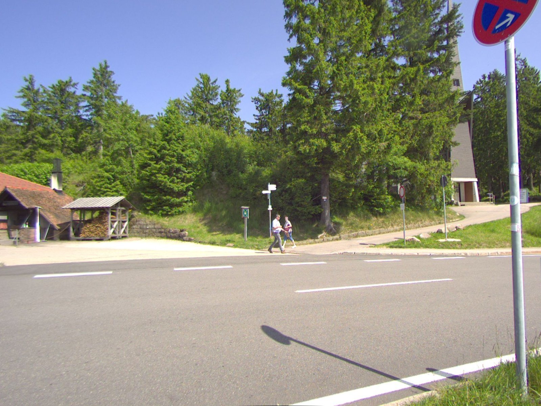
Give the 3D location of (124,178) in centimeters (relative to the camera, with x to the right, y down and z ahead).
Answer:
(-1219, -197, 2840)

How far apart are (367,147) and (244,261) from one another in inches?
411

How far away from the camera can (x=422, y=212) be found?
24496 millimetres

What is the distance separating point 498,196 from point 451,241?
56352 mm

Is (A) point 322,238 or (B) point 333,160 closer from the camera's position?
(B) point 333,160

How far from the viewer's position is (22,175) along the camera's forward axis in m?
36.3

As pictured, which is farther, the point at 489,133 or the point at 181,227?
the point at 489,133

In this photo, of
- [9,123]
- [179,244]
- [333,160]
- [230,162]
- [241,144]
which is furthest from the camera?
[9,123]

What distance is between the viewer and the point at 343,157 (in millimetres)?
19266

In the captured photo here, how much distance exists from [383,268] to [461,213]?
22.9 meters

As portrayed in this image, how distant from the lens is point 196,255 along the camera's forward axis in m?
12.1

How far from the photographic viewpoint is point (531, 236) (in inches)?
727

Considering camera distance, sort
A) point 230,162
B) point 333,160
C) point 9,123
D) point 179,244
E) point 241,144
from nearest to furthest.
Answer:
point 333,160 < point 179,244 < point 230,162 < point 241,144 < point 9,123

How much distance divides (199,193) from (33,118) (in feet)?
158

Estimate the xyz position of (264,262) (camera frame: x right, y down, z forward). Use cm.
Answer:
(-18, 166, 961)

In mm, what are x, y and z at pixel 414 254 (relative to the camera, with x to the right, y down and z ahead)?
(5260, 1824, 11928)

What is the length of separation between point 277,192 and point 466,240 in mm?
12745

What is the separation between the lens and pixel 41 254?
13471mm

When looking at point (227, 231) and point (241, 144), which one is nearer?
point (227, 231)

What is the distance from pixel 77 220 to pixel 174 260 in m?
17.5

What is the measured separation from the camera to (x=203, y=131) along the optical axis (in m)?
29.3

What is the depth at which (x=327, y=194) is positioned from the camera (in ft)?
68.6

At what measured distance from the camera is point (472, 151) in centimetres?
5373
